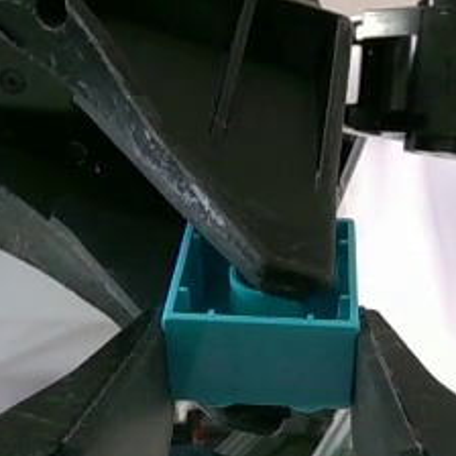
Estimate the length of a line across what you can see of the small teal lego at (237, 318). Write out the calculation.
Physical span ~ 3.2 cm
Edges: (161, 322), (357, 314)
Apparent span = sqrt((357 - 161)**2 + (322 - 314)**2) = 196 px
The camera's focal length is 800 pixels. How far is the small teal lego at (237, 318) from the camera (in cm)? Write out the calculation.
Depth = focal length * physical span / apparent span = 800 * 3.2 / 196 = 13.1 cm
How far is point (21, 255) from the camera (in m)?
0.19
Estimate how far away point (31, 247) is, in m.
0.18
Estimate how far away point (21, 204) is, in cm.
18.2
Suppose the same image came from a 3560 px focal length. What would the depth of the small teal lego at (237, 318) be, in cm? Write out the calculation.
Depth = focal length * physical span / apparent span = 3560 * 3.2 / 196 = 58.1 cm
